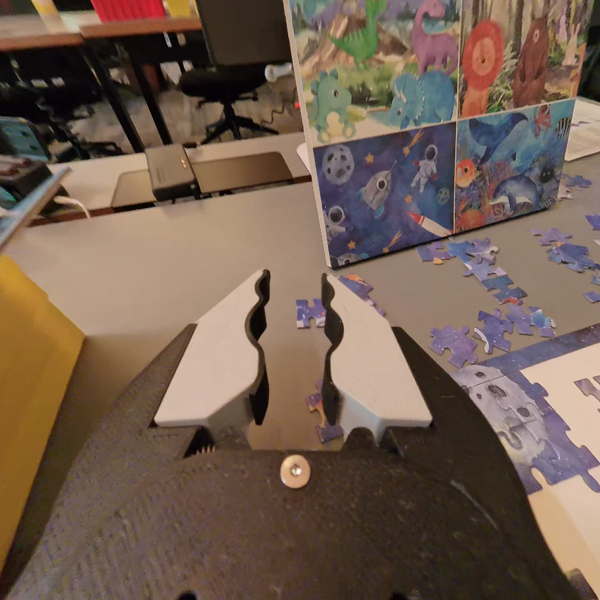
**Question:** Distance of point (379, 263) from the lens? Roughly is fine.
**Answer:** 27 cm

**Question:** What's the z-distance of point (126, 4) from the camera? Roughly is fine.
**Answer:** 105 cm

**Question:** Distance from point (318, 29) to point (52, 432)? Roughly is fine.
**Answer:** 35 cm

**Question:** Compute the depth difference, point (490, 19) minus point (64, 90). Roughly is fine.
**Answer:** -124 cm

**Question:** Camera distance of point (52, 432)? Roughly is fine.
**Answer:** 18 cm

